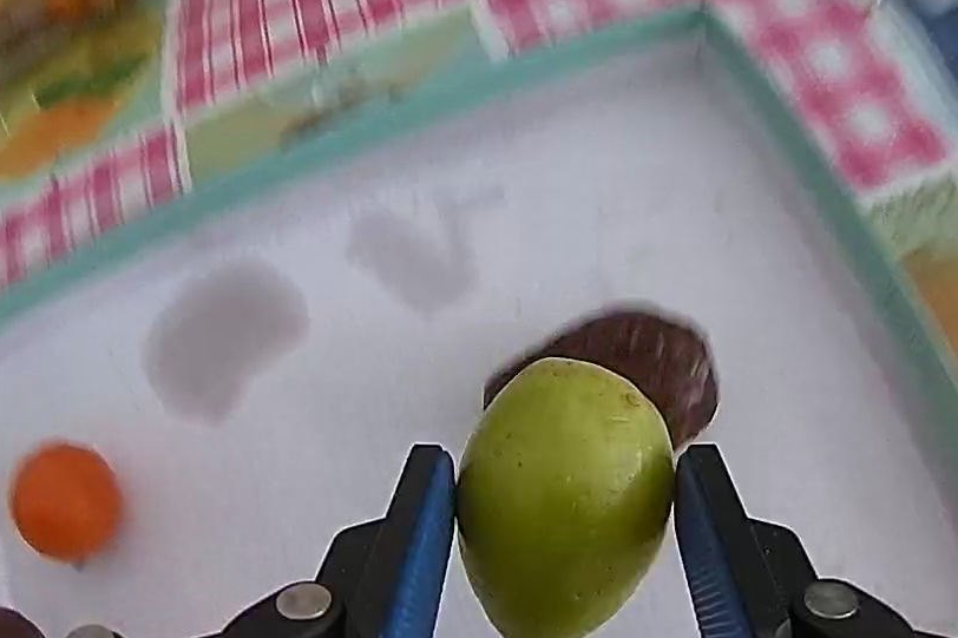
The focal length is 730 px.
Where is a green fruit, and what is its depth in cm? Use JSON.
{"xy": [563, 488], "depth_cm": 10.8}
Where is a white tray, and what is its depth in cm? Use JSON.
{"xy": [413, 264], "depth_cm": 20.7}
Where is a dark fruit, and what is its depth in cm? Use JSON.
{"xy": [655, 350], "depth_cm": 15.7}
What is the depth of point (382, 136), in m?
0.20
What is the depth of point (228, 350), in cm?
20.2
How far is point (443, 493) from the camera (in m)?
0.11
